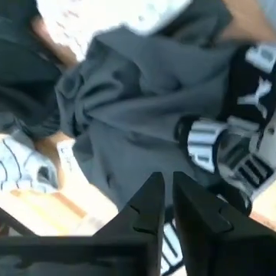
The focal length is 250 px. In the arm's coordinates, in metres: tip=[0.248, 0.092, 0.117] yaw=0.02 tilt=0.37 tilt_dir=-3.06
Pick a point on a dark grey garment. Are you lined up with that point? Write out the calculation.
Dark grey garment: pixel (126, 115)
Going straight down, the gripper lands at: (202, 126)
Offset right in the picture ≈ -0.060 m
Offset up in the picture ≈ 0.001 m
Picture right, in the arm's axes = (cos(yaw), sin(yaw)) = (cos(0.02), sin(0.02)) = (1.000, 0.020)
Picture up, in the arm's axes = (-sin(yaw), cos(yaw)) = (-0.020, 1.000)
Move = offset right · picture right + offset up · picture up = -0.060 · (1.000, 0.020) + 0.001 · (-0.020, 1.000) = (-0.060, 0.000) m
Target = tip + move = (0.248, 0.092) + (-0.060, 0.000) = (0.188, 0.092) m
Length of the move = √((-0.060)² + 0.000²) = 0.060 m
Lined up (within 0.02 m)? 0.060 ≥ 0.02, so no
